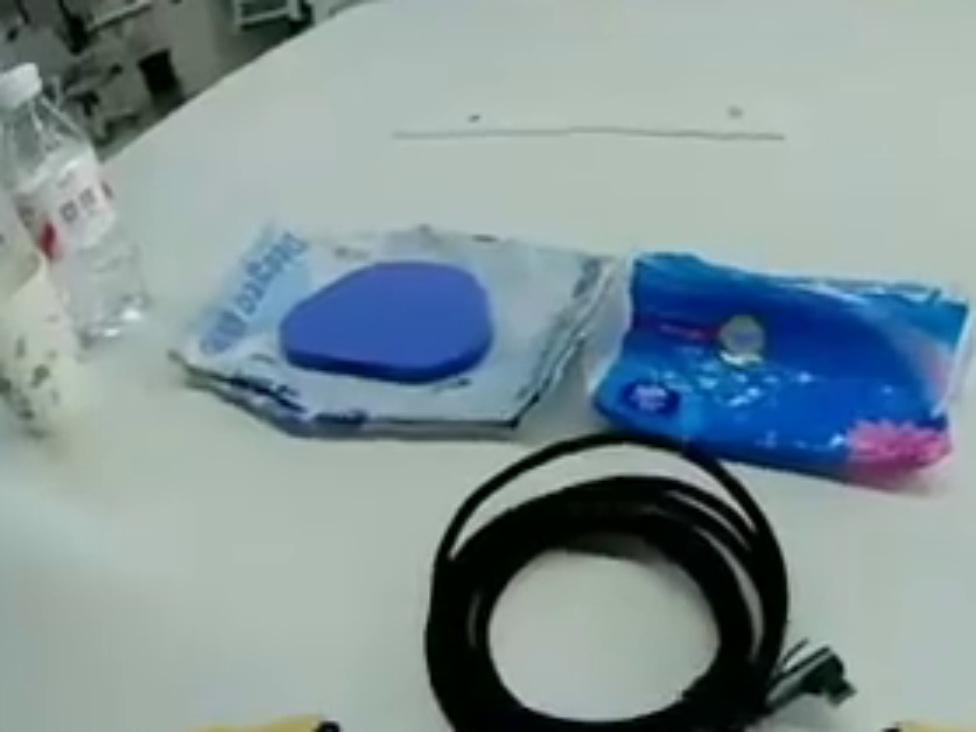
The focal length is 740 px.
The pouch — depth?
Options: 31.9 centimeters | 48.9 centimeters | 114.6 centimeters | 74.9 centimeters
31.9 centimeters
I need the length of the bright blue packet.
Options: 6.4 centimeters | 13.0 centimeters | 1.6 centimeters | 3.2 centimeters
13.0 centimeters
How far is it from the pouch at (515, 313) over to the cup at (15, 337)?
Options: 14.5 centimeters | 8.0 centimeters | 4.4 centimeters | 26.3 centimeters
26.3 centimeters
